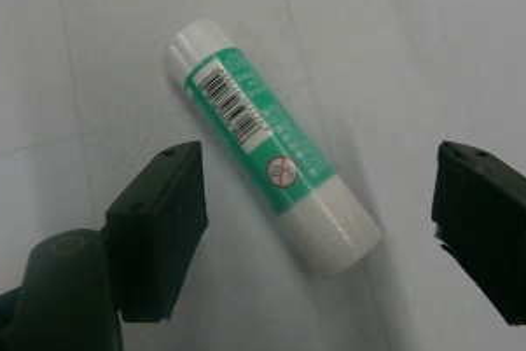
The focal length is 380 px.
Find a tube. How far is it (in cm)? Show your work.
Location: (271, 142)
Opposite edges: (180, 29), (355, 260)
Size in pixels = √((355 − 180)² + (260 − 29)²) = 290 px
Physical size ≈ 9.6 cm
Depth = focal length × physical size ÷ size in pixels = 380 × 9.6 ÷ 290 = 12.6 cm
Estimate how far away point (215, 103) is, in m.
0.127
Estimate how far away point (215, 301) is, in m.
0.138
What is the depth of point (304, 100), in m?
0.153
